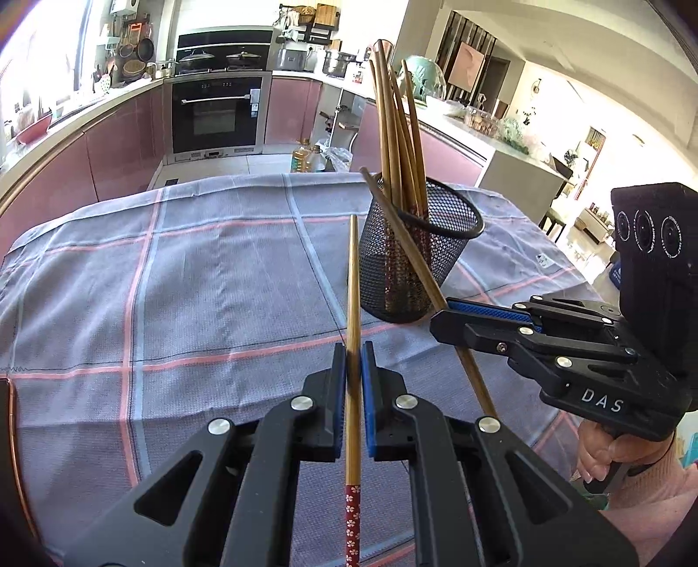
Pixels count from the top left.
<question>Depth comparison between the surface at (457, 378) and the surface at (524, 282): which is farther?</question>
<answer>the surface at (524, 282)</answer>
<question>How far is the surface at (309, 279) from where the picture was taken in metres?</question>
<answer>0.234 meters</answer>
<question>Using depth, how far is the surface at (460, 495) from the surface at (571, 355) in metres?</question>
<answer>0.082 meters</answer>
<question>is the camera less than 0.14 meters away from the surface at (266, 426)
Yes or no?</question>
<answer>yes</answer>
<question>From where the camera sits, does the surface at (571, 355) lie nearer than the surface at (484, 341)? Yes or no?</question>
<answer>yes</answer>
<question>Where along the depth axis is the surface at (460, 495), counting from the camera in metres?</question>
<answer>0.041 meters</answer>
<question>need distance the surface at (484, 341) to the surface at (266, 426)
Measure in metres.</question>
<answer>0.098 meters</answer>
